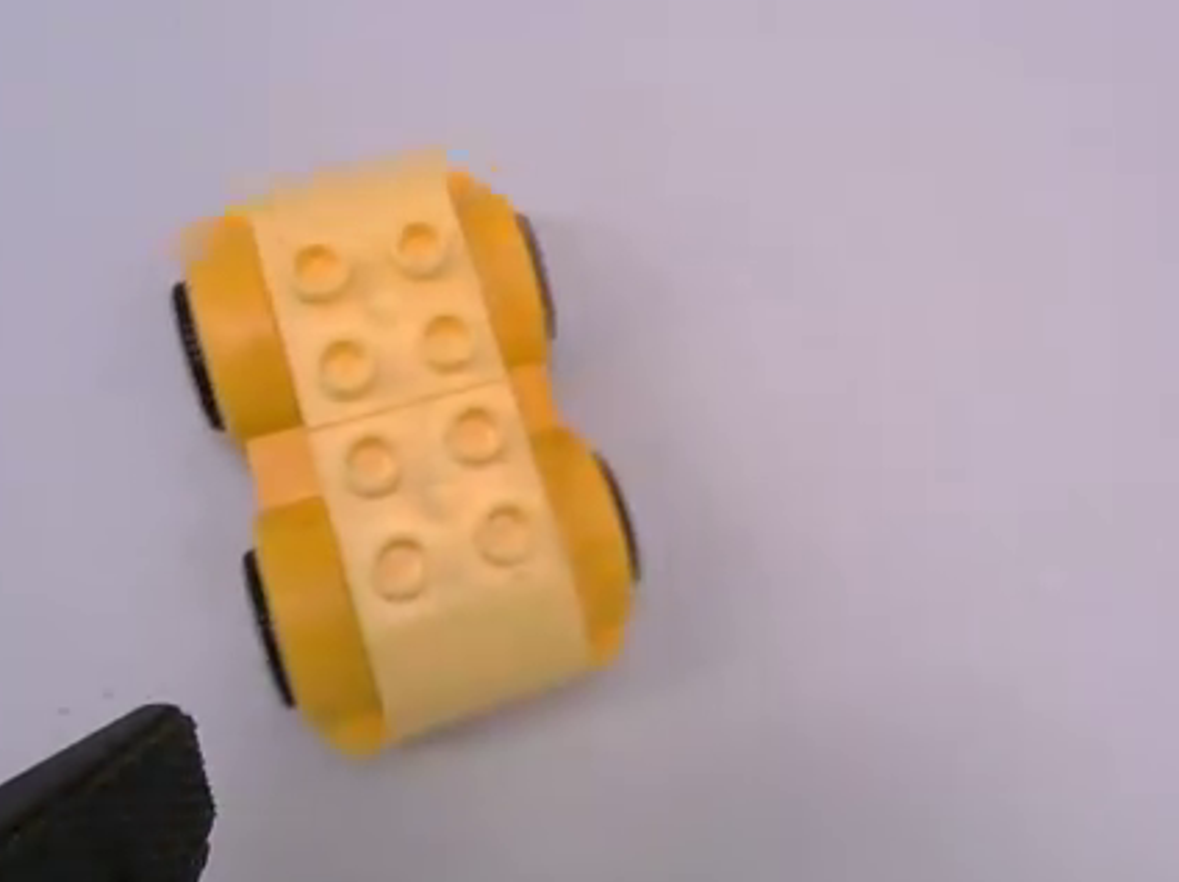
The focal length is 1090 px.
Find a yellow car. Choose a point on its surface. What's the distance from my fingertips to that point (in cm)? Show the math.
Where the fingertips would meet: pixel (724, 761), depth ≈ 9.5 cm
Yellow car: pixel (442, 464), depth ≈ 16.6 cm
Forward = object depth − fingertip depth = 16.6 − 9.5 = 7.1 cm
Right of the fingertips ≈ -4.2 cm
Down from the fingertips ≈ -1.9 cm
Straight-line distance = √(forward² + right² + down²) = √(7.1² + (-4.2)² + (-1.9)²) = 8.5 cm
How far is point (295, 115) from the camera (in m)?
0.22
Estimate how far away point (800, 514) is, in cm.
22.1
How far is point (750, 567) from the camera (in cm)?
21.5
